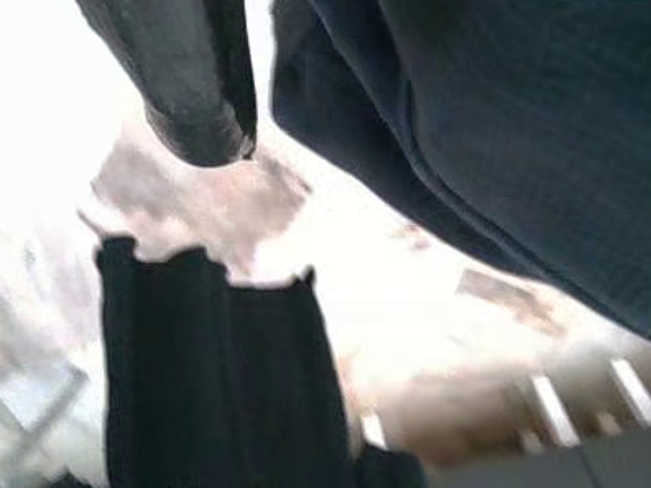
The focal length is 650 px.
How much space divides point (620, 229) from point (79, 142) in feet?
3.031

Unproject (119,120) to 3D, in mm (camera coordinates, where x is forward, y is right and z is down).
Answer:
(888, -282, -170)

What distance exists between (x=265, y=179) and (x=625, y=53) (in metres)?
0.925

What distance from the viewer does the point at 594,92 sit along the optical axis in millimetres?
63

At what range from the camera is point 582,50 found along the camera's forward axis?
0.204 ft

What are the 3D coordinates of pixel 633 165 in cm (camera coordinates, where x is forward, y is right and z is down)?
(6.4, 3.1, -0.8)

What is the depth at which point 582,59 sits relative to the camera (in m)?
0.063

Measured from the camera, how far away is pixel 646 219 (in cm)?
6.5

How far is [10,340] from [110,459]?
563mm

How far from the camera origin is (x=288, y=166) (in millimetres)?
966

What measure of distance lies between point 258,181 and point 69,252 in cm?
31.8

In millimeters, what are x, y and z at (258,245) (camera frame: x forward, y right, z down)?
(1054, -106, 1)

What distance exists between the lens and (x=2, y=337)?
1113 millimetres

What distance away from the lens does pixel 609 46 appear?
0.061m

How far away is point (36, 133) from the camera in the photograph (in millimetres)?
885

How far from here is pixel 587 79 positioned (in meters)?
0.063

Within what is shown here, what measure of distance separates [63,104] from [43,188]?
0.463 ft
